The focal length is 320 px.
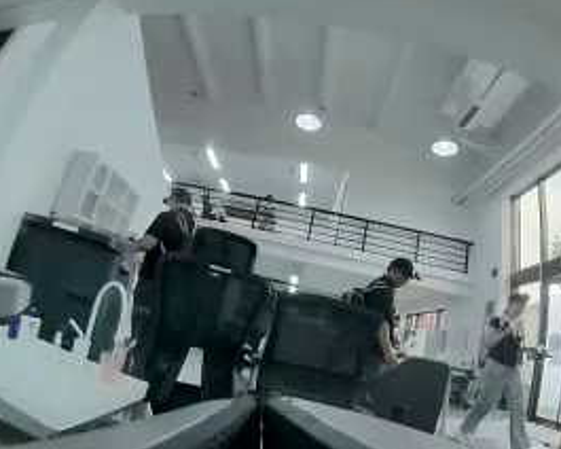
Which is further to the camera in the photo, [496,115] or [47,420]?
[496,115]

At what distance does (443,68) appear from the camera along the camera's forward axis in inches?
194.95

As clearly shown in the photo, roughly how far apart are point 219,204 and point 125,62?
169.64 inches

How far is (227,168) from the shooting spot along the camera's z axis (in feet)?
23.381

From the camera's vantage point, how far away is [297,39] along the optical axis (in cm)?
523.3

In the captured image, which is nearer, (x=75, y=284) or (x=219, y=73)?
(x=75, y=284)

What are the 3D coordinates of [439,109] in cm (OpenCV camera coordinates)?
(317.1, -230.7, 583.5)

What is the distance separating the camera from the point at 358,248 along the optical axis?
263.37 inches

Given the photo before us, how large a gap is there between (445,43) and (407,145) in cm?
601.2

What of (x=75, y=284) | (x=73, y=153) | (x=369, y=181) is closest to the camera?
(x=75, y=284)

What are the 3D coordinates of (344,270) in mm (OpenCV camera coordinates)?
(1310, 934, 6441)

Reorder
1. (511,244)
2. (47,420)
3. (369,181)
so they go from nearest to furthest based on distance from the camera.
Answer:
(47,420) → (511,244) → (369,181)

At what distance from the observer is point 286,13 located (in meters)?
1.491

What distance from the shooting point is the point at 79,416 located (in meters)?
0.640

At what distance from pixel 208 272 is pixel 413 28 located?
1539mm

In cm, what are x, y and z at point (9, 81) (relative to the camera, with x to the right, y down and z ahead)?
(-175.6, -95.3, 158.8)

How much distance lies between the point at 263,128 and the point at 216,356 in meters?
6.195

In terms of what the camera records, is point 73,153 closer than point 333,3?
No

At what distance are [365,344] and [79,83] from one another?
76.32 inches

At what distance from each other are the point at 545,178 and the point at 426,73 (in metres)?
3.001

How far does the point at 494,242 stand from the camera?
606.3 cm

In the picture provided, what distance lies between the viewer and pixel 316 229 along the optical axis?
271.29 inches

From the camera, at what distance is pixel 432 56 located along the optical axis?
476.2 cm
